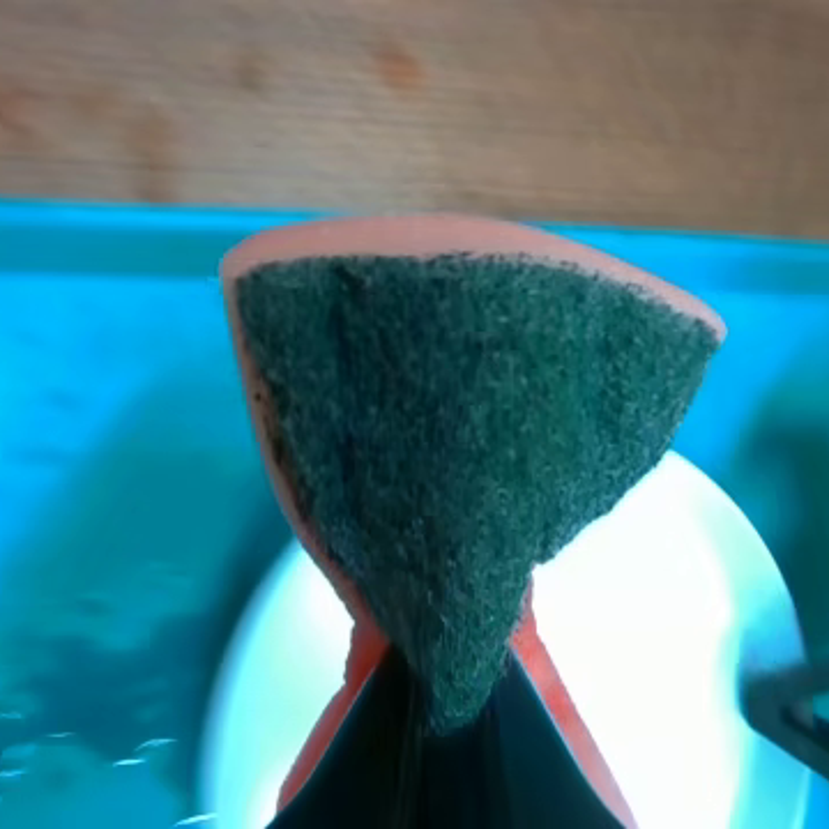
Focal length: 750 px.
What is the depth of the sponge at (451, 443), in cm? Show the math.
Physical size ~ 4.5 cm
Opposite edges: (235, 289), (574, 530)
Size in the image = sqrt((574 - 235)**2 + (530 - 289)**2) = 416 px
Distance from the camera = focal length * physical size / size in the image = 750 * 4.5 / 416 = 8.1 cm
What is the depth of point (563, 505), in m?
0.08
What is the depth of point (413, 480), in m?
0.08
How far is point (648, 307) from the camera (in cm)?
8.1
